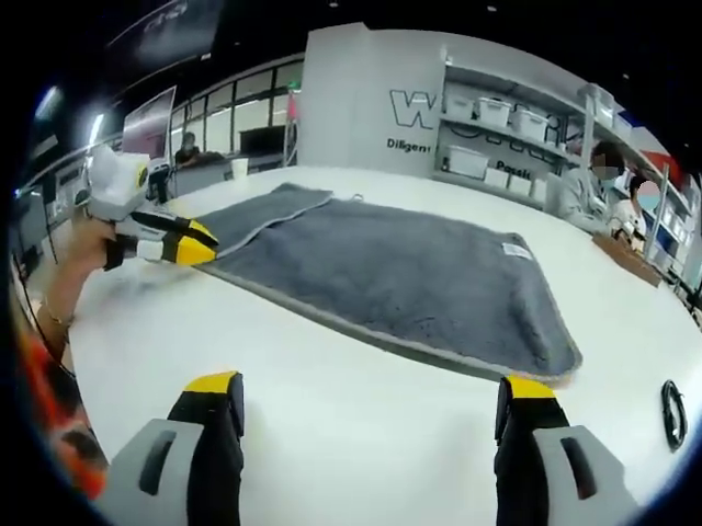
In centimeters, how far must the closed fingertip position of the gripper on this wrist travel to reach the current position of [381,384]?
2.0

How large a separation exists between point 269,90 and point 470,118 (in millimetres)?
3380

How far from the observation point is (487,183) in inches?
74.48

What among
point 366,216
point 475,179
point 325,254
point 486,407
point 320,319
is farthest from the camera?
point 475,179

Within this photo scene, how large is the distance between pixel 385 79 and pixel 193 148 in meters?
2.694

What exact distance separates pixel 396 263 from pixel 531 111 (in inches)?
115.75

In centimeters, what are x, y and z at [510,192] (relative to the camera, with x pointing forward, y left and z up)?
(183.1, -143.3, 78.7)

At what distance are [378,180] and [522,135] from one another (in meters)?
1.715

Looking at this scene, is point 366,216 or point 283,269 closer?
point 283,269

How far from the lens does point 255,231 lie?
0.295 meters

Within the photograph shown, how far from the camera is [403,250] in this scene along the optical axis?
289 mm

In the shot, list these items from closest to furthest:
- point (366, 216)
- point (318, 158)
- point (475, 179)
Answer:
point (366, 216) → point (475, 179) → point (318, 158)

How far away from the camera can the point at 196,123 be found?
355.7cm

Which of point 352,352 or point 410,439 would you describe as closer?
point 410,439

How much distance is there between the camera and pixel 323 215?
383 mm

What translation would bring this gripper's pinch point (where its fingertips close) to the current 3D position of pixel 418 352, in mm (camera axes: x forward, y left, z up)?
(33, -29, -3)

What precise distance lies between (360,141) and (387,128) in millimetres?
369

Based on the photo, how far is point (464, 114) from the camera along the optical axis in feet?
5.385

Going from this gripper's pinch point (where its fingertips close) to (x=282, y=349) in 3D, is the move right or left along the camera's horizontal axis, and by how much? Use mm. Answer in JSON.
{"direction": "left", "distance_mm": 70}

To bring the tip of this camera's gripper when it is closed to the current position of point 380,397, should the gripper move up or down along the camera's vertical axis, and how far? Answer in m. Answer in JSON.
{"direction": "down", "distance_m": 0.022}

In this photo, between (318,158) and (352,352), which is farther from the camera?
(318,158)

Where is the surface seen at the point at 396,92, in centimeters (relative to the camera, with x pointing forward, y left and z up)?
(206.7, -38.4, 209.1)

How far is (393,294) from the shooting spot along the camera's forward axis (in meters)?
0.209

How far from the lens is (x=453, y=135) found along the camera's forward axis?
212.2 cm

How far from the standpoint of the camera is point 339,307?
189 millimetres

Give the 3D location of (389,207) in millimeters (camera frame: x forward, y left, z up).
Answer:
(447, -53, 130)

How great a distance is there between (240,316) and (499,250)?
1.184ft
